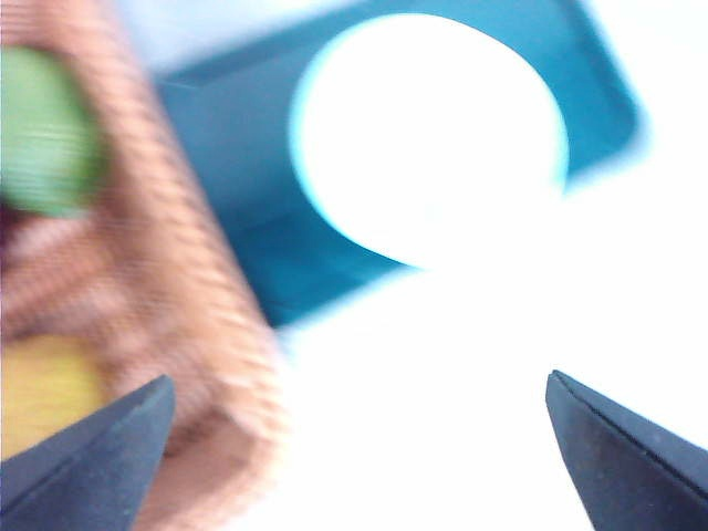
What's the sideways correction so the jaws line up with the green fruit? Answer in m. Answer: In the left-right direction, the green fruit is displaced from the claw by 0.136 meters to the left.
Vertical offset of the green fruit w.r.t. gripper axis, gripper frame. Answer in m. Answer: According to the wrist camera, the green fruit sits relative to the claw's center line at 0.043 meters up.
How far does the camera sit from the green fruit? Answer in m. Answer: The photo places the green fruit at a depth of 0.219 meters.
